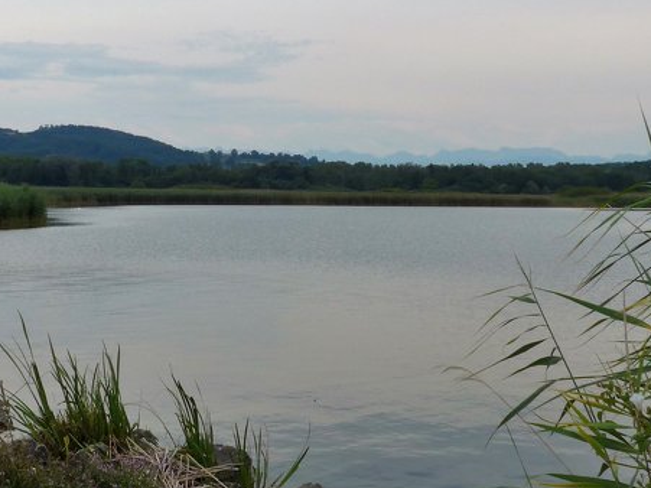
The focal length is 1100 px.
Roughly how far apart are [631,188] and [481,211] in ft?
189

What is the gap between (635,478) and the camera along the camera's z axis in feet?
12.3

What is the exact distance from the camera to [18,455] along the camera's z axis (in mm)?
6052

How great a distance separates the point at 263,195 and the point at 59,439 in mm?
65411

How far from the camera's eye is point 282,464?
9.15 meters

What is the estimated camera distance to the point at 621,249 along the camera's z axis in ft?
14.1

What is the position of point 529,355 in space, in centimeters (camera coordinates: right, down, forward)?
(244, 135, 1359)

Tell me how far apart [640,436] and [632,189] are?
42.4 inches

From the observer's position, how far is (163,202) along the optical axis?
73692 millimetres

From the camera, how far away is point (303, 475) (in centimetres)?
879

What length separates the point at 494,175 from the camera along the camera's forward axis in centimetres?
6635

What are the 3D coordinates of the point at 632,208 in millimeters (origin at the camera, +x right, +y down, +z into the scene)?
(1042, -123, 3844)

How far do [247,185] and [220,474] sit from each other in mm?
69464

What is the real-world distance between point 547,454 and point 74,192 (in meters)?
60.4

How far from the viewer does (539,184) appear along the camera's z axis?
197 ft

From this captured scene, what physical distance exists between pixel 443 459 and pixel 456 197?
2202 inches

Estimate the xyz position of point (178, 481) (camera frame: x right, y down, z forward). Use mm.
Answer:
(-877, 1405, 6501)

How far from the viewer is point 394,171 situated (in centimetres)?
7153
